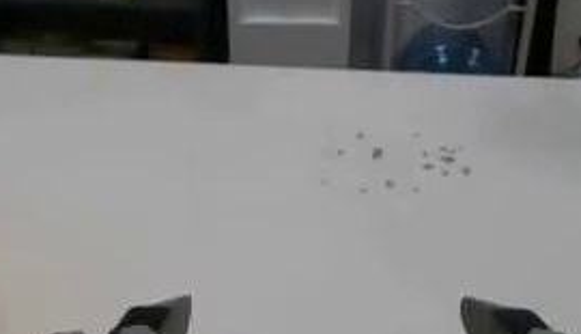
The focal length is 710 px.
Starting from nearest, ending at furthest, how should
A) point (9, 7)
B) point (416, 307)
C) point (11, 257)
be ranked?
point (416, 307)
point (11, 257)
point (9, 7)

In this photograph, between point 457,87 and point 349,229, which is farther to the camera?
point 457,87

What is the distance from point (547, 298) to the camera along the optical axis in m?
0.43

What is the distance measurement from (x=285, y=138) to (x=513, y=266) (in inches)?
8.53

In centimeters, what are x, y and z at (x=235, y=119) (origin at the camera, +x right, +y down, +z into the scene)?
(-4.8, -4.1, 61.4)

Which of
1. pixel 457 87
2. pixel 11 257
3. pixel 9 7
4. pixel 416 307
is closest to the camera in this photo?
pixel 416 307

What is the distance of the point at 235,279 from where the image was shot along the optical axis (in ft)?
1.45

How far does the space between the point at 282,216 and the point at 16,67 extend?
1.195ft

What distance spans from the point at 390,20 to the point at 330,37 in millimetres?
169

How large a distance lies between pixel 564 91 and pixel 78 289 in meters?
0.47

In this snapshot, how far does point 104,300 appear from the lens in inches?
16.83

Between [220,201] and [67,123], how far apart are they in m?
0.18

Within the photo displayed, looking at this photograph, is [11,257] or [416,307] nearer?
[416,307]

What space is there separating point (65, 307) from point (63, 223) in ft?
0.28

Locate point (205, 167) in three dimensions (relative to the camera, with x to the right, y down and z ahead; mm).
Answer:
(-66, 0, 551)

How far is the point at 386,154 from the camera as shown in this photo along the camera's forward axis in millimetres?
564

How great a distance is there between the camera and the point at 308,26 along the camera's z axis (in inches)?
67.47

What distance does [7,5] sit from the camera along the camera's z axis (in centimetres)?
186.6

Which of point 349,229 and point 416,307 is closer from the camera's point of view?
point 416,307

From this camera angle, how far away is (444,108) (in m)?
0.63

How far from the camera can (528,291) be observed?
0.43 meters

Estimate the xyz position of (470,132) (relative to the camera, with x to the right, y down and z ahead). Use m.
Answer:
(0.151, -0.029, 0.593)

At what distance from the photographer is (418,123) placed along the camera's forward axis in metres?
0.60
